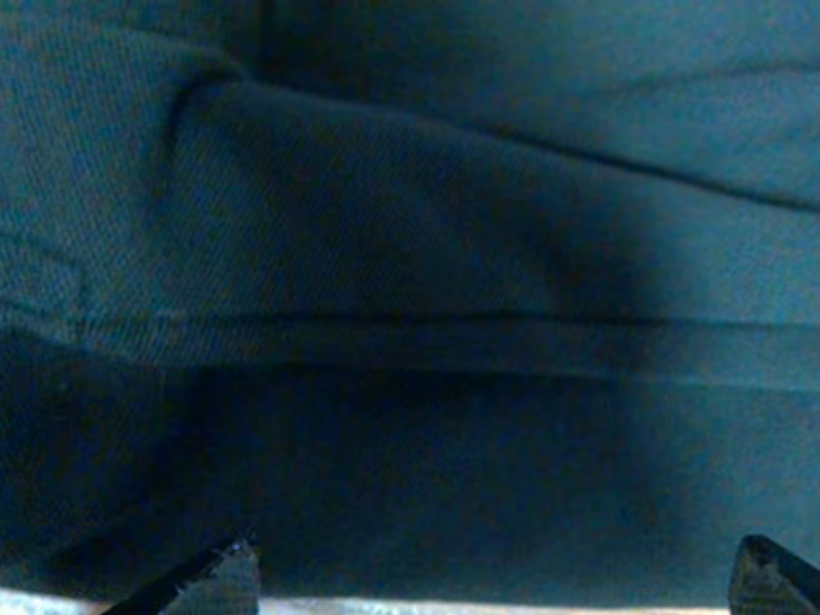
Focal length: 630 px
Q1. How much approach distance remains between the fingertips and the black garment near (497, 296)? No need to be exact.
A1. about 0.04 m

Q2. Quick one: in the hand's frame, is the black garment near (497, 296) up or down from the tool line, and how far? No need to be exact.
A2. up: 0.03 m

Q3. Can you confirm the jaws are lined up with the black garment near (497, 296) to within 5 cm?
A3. yes

